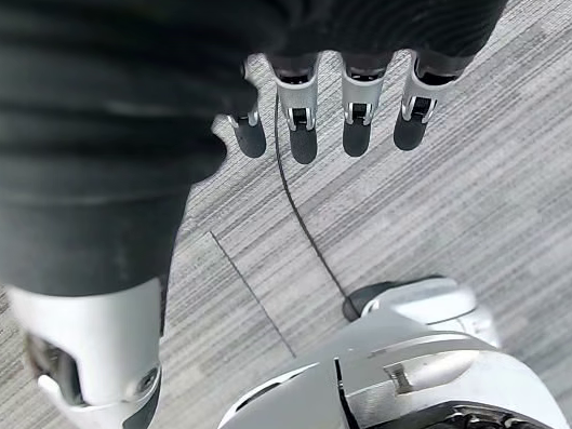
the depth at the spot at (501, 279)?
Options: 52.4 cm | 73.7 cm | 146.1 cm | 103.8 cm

52.4 cm

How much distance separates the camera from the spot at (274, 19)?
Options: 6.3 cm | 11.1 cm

6.3 cm

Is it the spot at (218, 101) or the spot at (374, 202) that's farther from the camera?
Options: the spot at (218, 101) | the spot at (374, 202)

the spot at (374, 202)

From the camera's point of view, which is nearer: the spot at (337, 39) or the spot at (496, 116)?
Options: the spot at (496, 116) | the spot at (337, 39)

the spot at (337, 39)

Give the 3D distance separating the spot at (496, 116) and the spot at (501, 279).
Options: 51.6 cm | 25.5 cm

25.5 cm

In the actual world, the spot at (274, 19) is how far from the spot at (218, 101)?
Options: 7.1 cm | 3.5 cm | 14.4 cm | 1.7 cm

1.7 cm

